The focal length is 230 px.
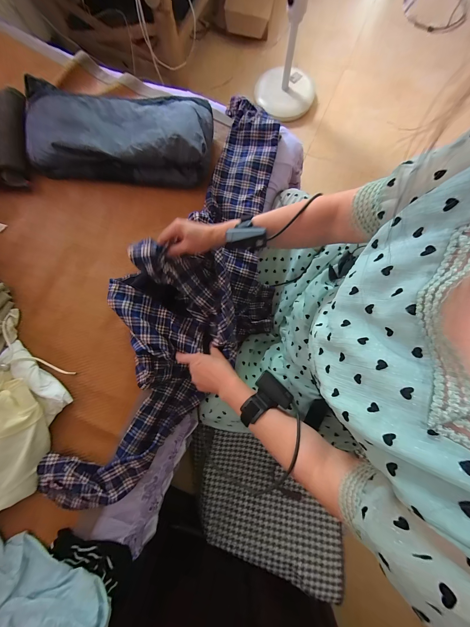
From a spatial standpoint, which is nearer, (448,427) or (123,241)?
(448,427)

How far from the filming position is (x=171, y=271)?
48.3 cm

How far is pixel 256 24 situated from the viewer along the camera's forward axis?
47.01 inches

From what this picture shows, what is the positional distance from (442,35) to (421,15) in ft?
0.545

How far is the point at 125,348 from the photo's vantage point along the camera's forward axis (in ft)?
1.928

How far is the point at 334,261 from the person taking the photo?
0.544 m

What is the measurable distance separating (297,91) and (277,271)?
1127 mm

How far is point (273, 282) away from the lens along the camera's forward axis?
0.689 meters

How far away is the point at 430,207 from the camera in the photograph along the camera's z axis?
21.4 centimetres

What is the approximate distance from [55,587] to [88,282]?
2.207 ft

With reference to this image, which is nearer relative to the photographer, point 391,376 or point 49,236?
point 391,376

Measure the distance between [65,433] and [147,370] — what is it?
0.271 metres

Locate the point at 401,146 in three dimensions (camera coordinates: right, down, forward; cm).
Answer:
(88.7, -88.7, 122.8)

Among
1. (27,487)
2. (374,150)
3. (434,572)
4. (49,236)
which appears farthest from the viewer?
(374,150)

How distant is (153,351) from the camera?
510mm

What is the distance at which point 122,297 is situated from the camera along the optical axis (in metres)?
0.519

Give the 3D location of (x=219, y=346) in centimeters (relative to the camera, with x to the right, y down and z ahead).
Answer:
(-3.4, 7.3, 51.0)

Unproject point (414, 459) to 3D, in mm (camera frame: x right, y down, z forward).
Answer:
(131, 106, 167)

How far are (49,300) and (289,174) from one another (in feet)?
2.417

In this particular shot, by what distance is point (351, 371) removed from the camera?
0.789 feet

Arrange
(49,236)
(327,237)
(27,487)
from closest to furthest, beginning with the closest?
1. (327,237)
2. (27,487)
3. (49,236)

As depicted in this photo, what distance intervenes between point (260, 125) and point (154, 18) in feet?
2.435
